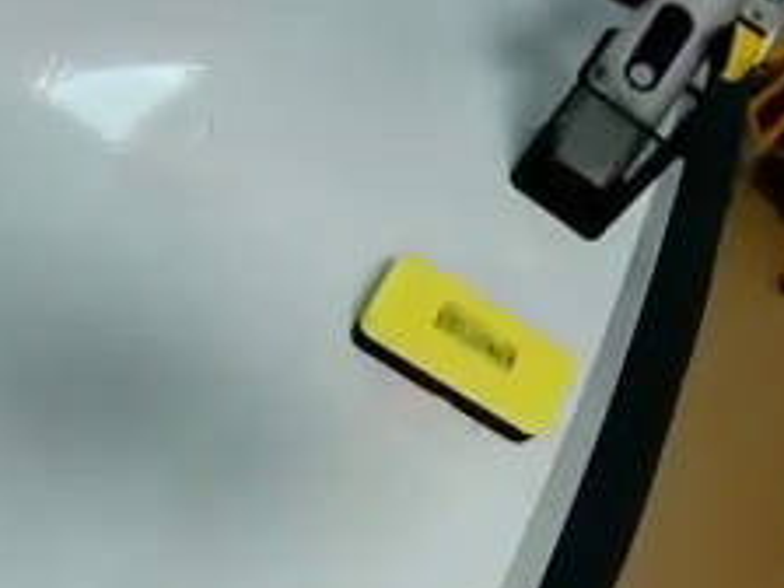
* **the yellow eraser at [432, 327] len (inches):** 4.3
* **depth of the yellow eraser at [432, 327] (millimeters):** 365
